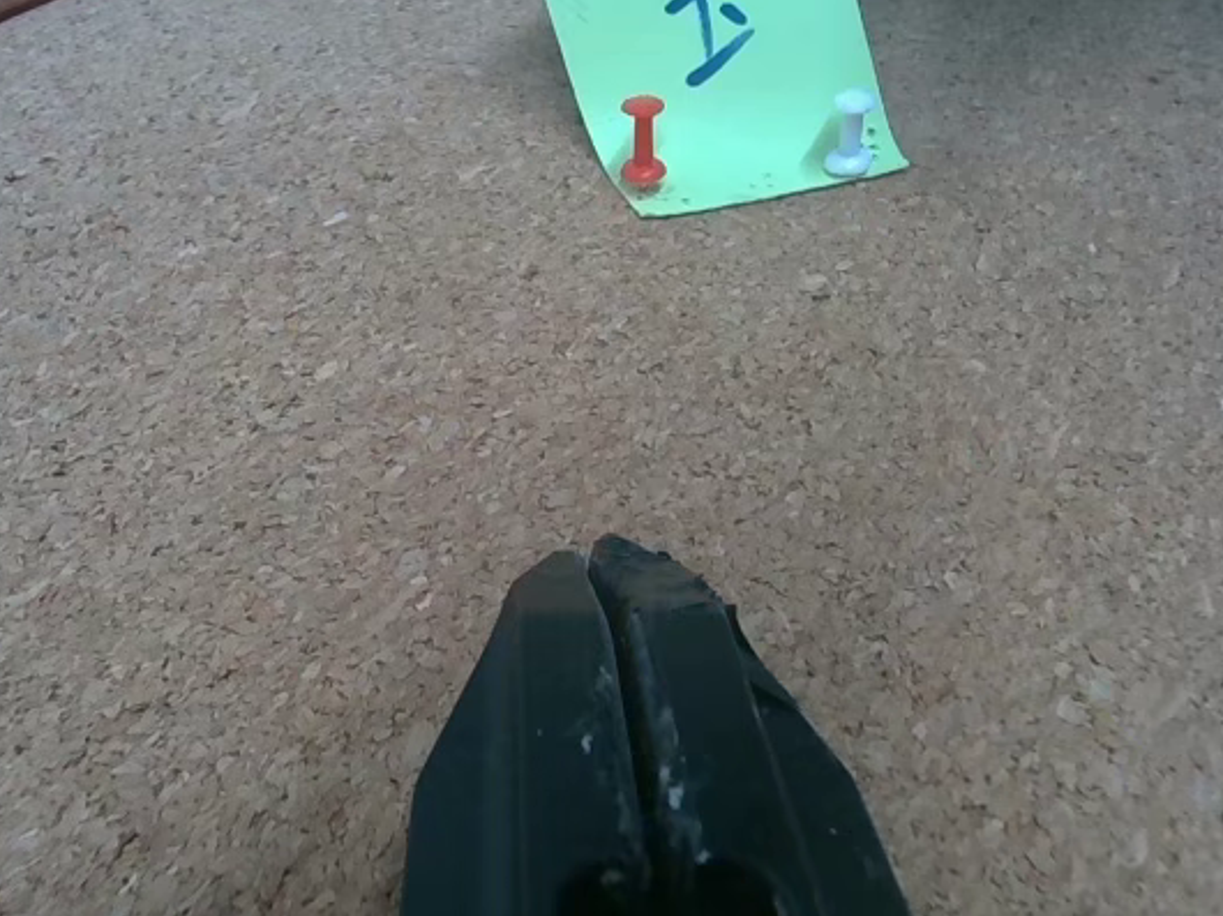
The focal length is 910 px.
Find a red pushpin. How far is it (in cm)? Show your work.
Pixel: (640, 139)
Opposite edges: (643, 95), (643, 190)
Apparent size = 190 - 95 = 95 px
Real size: about 1.5 cm
Distance = focal length * real size / apparent size = 910 * 1.5 / 95 = 14.4 cm
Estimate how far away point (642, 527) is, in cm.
11.1
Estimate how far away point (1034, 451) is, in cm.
11.9
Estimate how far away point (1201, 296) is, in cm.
13.7
